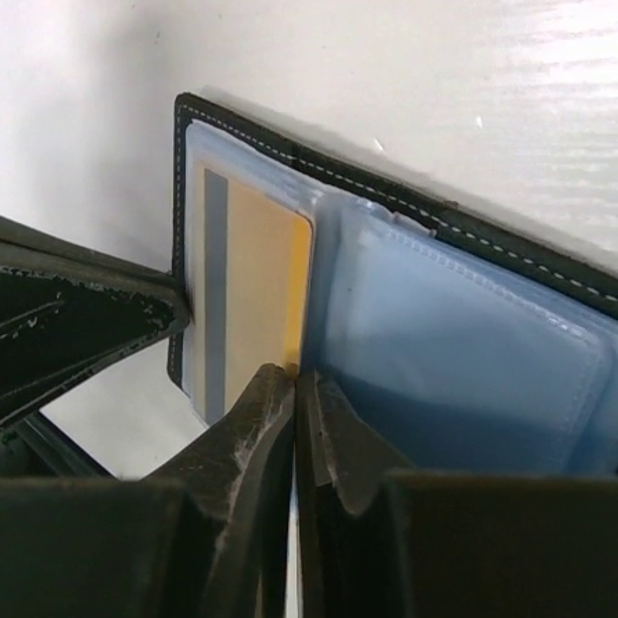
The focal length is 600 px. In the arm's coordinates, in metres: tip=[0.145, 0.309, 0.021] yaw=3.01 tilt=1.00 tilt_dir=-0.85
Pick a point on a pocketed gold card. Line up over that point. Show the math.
Pocketed gold card: pixel (251, 234)
Going straight down, the gripper lands at: (295, 382)
Error right in the image: about -0.019 m
Error up in the image: about 0.035 m
Image right, in the arm's axes = (cos(yaw), sin(yaw)) = (cos(3.01), sin(3.01)) = (-0.991, 0.131)
Image up, in the arm's axes = (-sin(yaw), cos(yaw)) = (-0.131, -0.991)
Move = error right * image right + error up * image up = -0.019 * (-0.991, 0.131) + 0.035 * (-0.131, -0.991) = (0.014, -0.037) m
New position = tip + move = (0.145, 0.309) + (0.014, -0.037) = (0.159, 0.272) m
Distance to move = sqrt(0.014^2 + (-0.037)^2) = 0.040 m
Lined up already (within 0.02 m)? 0.040 >= 0.02, so no
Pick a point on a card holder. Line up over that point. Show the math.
Card holder: pixel (520, 366)
Going straight down, the gripper lands at: (295, 382)
Error right in the image: about 0.057 m
Error up in the image: about 0.022 m
Image right, in the arm's axes = (cos(yaw), sin(yaw)) = (cos(3.01), sin(3.01)) = (-0.991, 0.131)
Image up, in the arm's axes = (-sin(yaw), cos(yaw)) = (-0.131, -0.991)
Move = error right * image right + error up * image up = 0.057 * (-0.991, 0.131) + 0.022 * (-0.131, -0.991) = (-0.059, -0.014) m
New position = tip + move = (0.145, 0.309) + (-0.059, -0.014) = (0.086, 0.295) m
Distance to move = sqrt((-0.059)^2 + (-0.014)^2) = 0.061 m
Lined up already (within 0.02 m)? 0.061 >= 0.02, so no
